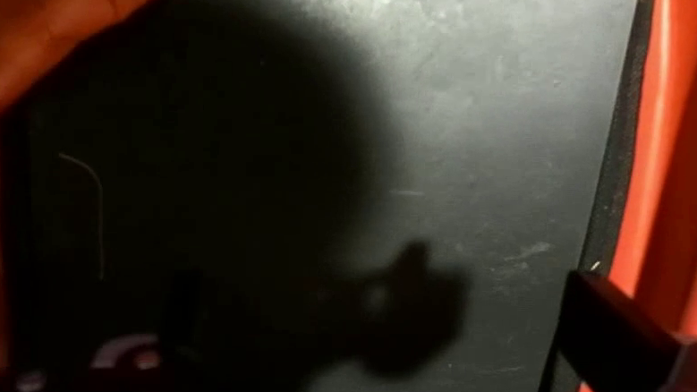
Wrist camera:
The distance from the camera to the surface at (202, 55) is 22.0cm.
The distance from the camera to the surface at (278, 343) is 24.9cm.
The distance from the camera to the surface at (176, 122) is 22.3cm.
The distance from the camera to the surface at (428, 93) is 23.7cm.
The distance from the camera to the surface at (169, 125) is 22.3cm.
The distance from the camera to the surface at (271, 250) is 24.0cm.
